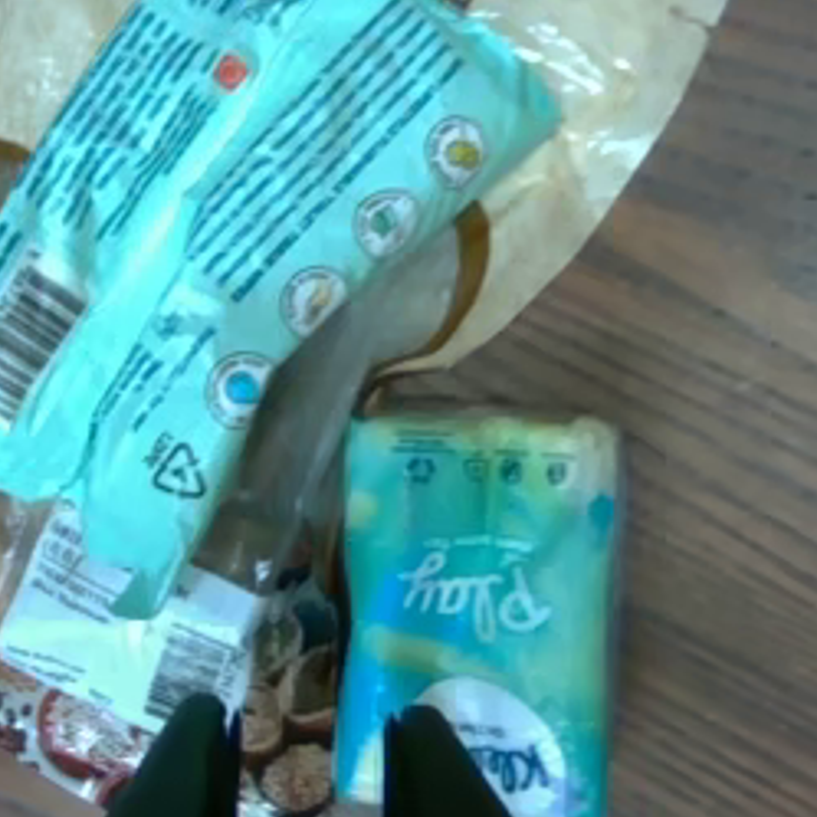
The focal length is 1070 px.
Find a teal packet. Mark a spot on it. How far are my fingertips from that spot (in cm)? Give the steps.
Where the fingertips would meet: pixel (339, 756), depth ≈ 9.5 cm
Teal packet: pixel (296, 113), depth ≈ 18.2 cm
Ahead = object depth - fingertip depth = 18.2 - 9.5 = 8.7 cm
Right of the fingertips ≈ -0.7 cm
Down from the fingertips ≈ -7.8 cm
Distance = √(ahead² + right² + down²) = √(8.7² + (-0.7)² + (-7.8)²) = 11.7 cm
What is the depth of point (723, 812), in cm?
21.1
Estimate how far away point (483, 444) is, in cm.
19.3
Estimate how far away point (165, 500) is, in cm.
17.7
